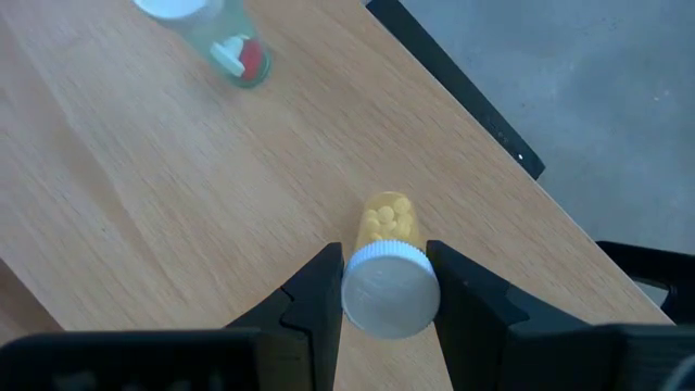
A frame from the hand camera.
- what's the real distance the spot at pixel column 628, row 267 to the spot at pixel column 454, row 71
- About 45.7 centimeters
- Say the depth of the yellow medicine bottle located at column 389, row 272.
- About 8.6 centimeters
- Nearer to camera: the spot at pixel column 254, row 70, or the spot at pixel column 17, row 292?
- The spot at pixel column 254, row 70
- How far does the spot at pixel column 257, row 85 lie from the point of view of this shot?
- About 15.3 centimeters
- Between the spot at pixel column 166, row 288 and the spot at pixel column 454, row 71, which is further from where the shot was taken?
- The spot at pixel column 454, row 71
- camera to the spot at pixel column 628, row 267 distance pls
- About 31.3 centimeters
- How long would a straight line from the yellow medicine bottle located at column 389, row 272 to the spot at pixel column 602, row 204 be?
- About 126.4 centimeters
